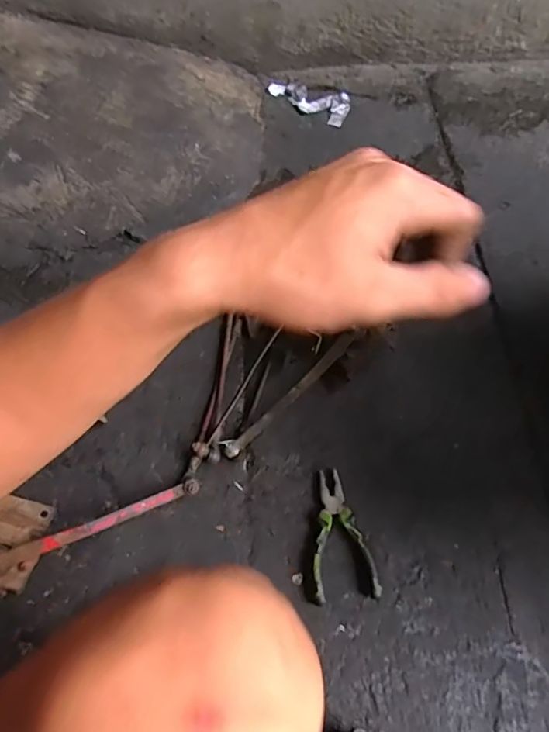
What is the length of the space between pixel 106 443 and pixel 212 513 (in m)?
0.176

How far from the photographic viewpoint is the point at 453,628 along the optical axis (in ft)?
1.950

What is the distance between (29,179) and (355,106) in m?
0.617

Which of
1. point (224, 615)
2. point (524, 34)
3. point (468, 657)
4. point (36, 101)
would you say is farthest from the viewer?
point (524, 34)

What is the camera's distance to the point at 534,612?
0.605 meters

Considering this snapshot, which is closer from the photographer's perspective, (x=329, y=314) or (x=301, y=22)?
(x=329, y=314)

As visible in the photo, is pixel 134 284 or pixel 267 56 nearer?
pixel 134 284

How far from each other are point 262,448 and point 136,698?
523 millimetres

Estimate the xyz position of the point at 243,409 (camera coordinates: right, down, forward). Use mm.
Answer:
(-44, 60, 726)

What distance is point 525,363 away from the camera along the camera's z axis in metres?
0.721

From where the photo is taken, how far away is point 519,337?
2.454 feet

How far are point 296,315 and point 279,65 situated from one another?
3.418 feet

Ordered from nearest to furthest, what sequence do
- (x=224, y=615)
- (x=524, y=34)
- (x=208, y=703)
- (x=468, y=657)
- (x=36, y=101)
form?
(x=208, y=703), (x=224, y=615), (x=468, y=657), (x=36, y=101), (x=524, y=34)

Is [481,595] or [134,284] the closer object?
[134,284]

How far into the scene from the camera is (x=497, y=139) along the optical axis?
974 millimetres

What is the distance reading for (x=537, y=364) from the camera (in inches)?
28.23

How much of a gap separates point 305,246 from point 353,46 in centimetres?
102.5

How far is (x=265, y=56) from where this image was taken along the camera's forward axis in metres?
1.044

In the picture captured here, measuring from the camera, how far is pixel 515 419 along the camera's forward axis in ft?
2.241

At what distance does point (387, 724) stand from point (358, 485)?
0.840 feet

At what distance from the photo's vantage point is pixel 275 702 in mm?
181

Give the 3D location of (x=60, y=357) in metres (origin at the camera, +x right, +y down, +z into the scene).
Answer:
(-0.093, -0.004, 0.226)

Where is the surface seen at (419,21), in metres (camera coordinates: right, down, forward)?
(0.278, -0.663, 0.997)
